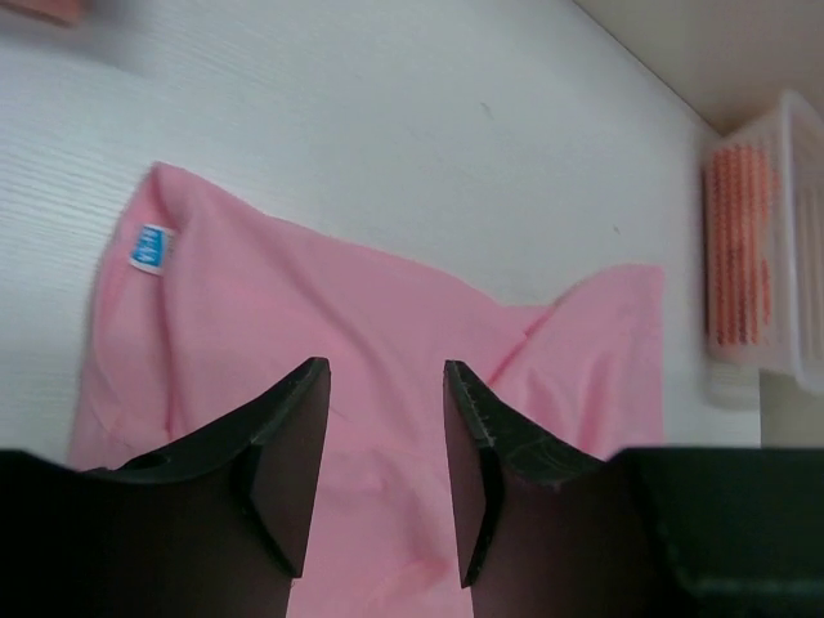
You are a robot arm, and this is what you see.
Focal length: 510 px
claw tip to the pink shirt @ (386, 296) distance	20 centimeters.
